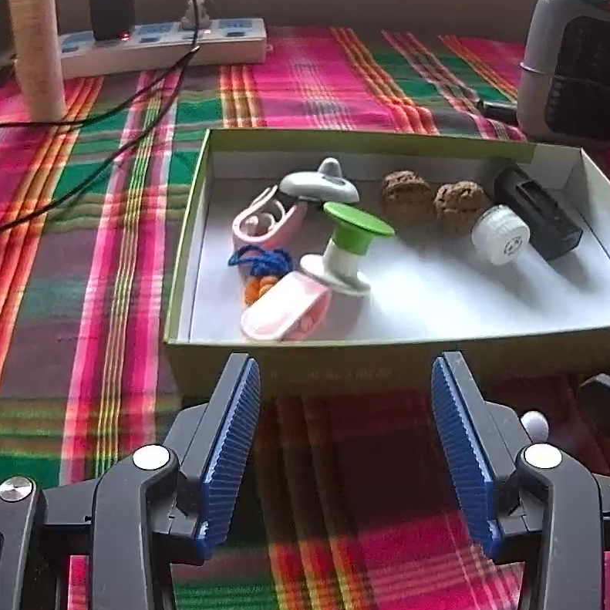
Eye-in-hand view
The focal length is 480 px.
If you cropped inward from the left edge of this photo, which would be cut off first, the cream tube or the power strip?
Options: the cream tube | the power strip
the cream tube

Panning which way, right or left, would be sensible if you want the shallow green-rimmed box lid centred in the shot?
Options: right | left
right

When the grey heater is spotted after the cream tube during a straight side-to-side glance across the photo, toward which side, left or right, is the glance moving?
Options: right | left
right

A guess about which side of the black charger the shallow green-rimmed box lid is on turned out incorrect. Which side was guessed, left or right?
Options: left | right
right

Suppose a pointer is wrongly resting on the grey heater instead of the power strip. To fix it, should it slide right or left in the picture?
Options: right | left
left

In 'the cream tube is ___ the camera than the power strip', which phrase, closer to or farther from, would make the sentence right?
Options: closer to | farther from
closer to

